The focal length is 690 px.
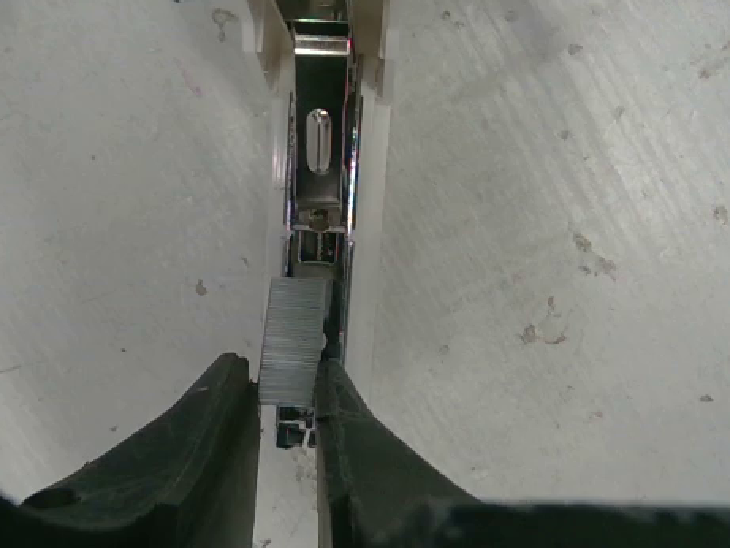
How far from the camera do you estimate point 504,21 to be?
0.576 feet

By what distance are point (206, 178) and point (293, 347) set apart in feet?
0.201

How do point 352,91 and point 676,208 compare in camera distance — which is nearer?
point 352,91

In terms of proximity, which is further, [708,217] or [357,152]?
[708,217]

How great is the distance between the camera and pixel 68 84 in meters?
0.178

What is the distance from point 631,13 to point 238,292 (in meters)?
0.123

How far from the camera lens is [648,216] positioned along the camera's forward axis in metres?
0.185

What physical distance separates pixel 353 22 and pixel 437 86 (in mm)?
55

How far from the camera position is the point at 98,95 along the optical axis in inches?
7.05

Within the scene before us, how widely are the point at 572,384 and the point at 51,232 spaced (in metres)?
0.151

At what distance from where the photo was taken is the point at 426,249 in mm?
187

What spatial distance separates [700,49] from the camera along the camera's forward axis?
0.177 metres

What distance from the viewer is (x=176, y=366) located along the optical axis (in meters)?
0.194

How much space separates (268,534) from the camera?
0.669 feet

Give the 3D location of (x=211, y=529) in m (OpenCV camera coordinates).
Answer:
(-0.018, 0.030, 0.077)

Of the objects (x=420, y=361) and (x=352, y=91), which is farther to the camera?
(x=420, y=361)

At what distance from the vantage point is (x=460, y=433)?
0.197m

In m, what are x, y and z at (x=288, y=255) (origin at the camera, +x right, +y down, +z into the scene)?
(-0.018, -0.004, 0.155)

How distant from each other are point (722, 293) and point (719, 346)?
1.4cm

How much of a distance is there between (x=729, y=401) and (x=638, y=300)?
0.128ft

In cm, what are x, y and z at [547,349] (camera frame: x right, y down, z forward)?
(4.9, 2.1, 19.2)
